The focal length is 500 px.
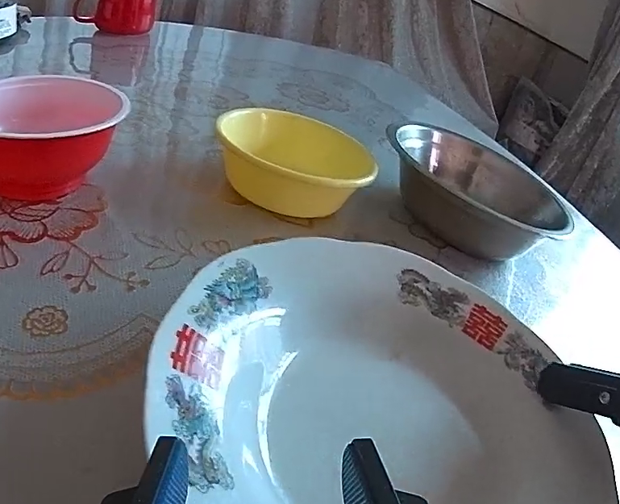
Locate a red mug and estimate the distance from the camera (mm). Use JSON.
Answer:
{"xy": [118, 3], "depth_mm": 608}

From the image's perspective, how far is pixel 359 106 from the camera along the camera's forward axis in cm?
61.7

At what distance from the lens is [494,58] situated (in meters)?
2.513

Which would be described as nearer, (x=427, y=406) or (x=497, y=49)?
(x=427, y=406)

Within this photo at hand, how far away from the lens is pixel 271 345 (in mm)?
204

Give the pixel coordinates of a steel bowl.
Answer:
(480, 201)

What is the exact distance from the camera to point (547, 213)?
403 millimetres

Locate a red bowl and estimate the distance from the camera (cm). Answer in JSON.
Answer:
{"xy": [39, 136], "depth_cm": 22.5}

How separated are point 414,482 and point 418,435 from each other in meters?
0.024

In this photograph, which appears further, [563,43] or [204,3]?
[563,43]

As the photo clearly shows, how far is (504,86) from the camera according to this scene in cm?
262.8

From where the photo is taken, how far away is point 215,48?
676 millimetres

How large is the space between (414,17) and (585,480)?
195.0 cm

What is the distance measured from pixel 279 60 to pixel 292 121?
0.380 m

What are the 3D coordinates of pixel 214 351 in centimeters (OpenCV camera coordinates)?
(-3.4, 3.5, 17.0)

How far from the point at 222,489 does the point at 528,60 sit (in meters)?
3.049

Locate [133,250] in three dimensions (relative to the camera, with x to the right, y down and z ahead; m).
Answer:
(-0.095, -0.002, 0.256)

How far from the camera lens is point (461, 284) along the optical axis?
24.3 cm

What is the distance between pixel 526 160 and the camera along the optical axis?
8.217 ft

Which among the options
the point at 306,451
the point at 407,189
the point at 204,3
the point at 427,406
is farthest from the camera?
the point at 204,3

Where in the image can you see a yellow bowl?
(295, 160)
